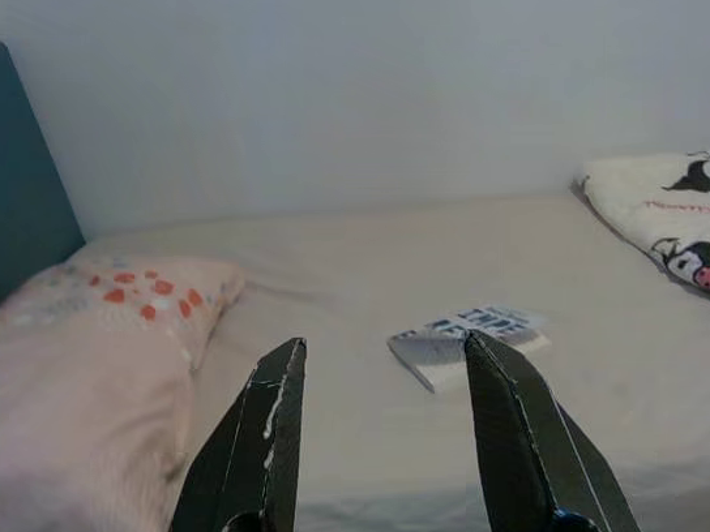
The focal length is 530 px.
**Question:** From the camera's point of view, is the book located at column 443, row 339 or the spot at column 210, row 530 farther away?
**Answer:** book located at column 443, row 339

**Question:** What's the range from the camera to the spot at column 360, row 325? (in cm) Number only.
**Answer:** 88.2

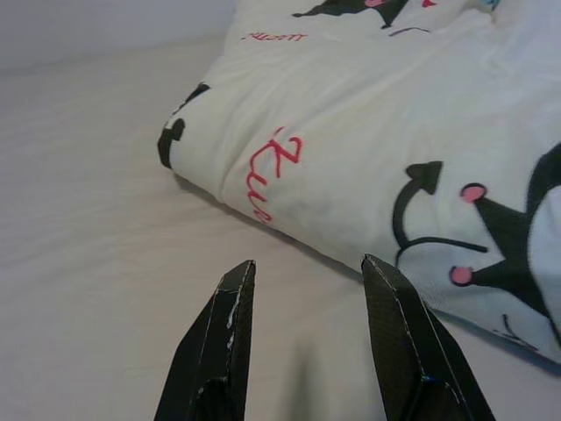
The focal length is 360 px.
**Question:** From the camera's point of view, is the bed sheet located at column 97, row 219 or the spot at column 225, row 224 farther away?
**Answer:** bed sheet located at column 97, row 219

**Question:** What's the range from the camera to the spot at column 431, row 34? (in cm) Number only.
**Answer:** 26.6

